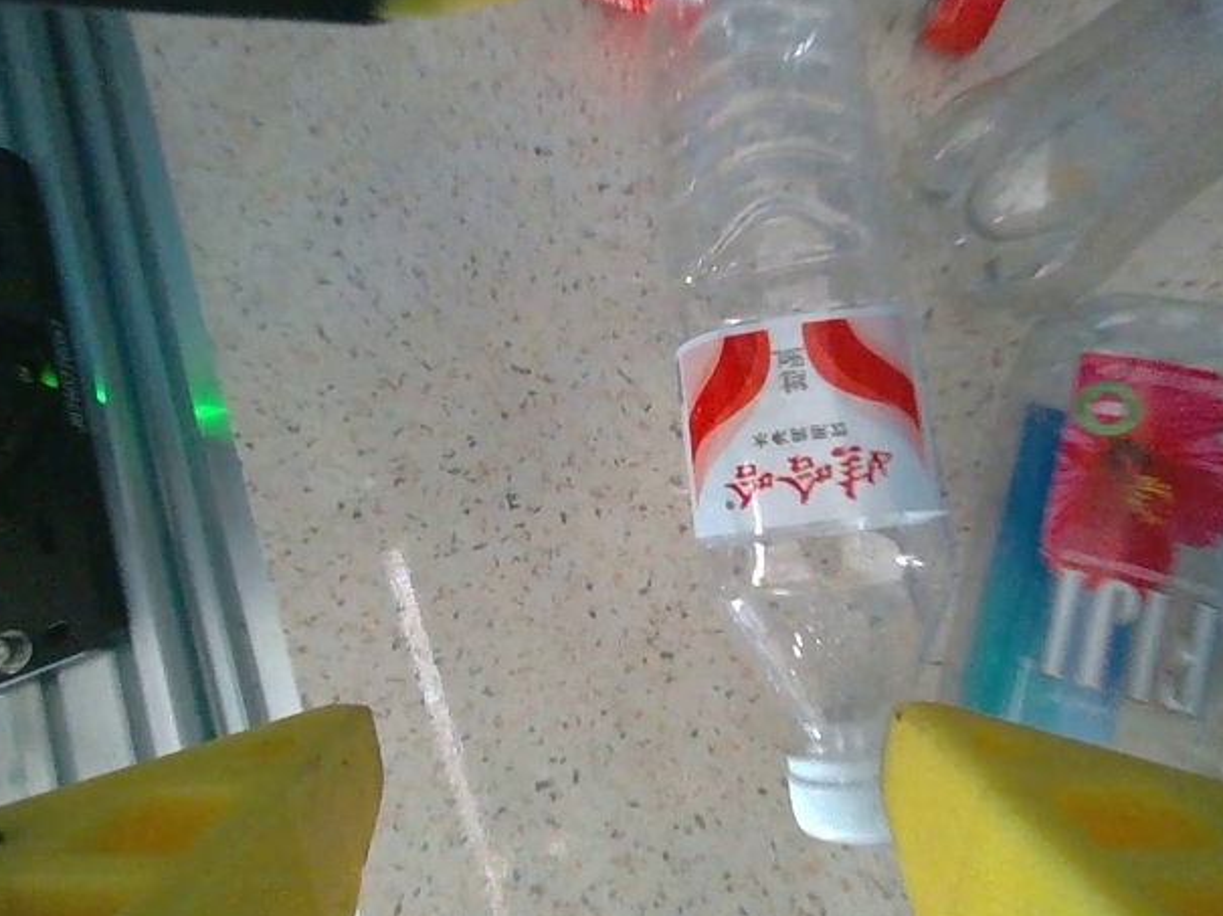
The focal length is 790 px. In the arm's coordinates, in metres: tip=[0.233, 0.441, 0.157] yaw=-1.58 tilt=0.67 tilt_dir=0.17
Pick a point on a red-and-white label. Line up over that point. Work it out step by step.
Red-and-white label: pixel (805, 429)
Spot straight below the gripper: (695, 659)
Offset right in the picture ≈ 0.029 m
Offset up in the picture ≈ 0.055 m
Picture right, in the arm's axes = (cos(yaw), sin(yaw)) = (cos(-1.58), sin(-1.58)) = (-0.009, -1.000)
Picture up, in the arm's axes = (-sin(yaw), cos(yaw)) = (1.000, -0.009)
Move = offset right * picture right + offset up * picture up = 0.029 * (-0.009, -1.000) + 0.055 * (1.000, -0.009) = (0.055, -0.029) m
New position = tip + move = (0.233, 0.441) + (0.055, -0.029) = (0.288, 0.412) m
Length of the move = sqrt(0.055^2 + (-0.029)^2) = 0.062 m
Lined up to begin with (within 0.02 m)? 0.062 >= 0.02, so no
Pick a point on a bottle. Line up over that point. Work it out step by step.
Bottle: pixel (819, 512)
Spot straight below the gripper: (695, 659)
Offset right in the picture ≈ 0.032 m
Offset up in the picture ≈ 0.036 m
Picture right, in the arm's axes = (cos(yaw), sin(yaw)) = (cos(-1.58), sin(-1.58)) = (-0.009, -1.000)
Picture up, in the arm's axes = (-sin(yaw), cos(yaw)) = (1.000, -0.009)
Move = offset right * picture right + offset up * picture up = 0.032 * (-0.009, -1.000) + 0.036 * (1.000, -0.009) = (0.036, -0.032) m
New position = tip + move = (0.233, 0.441) + (0.036, -0.032) = (0.269, 0.409) m
Length of the move = sqrt(0.036^2 + (-0.032)^2) = 0.048 m
Lined up to begin with (within 0.02 m)? 0.048 >= 0.02, so no
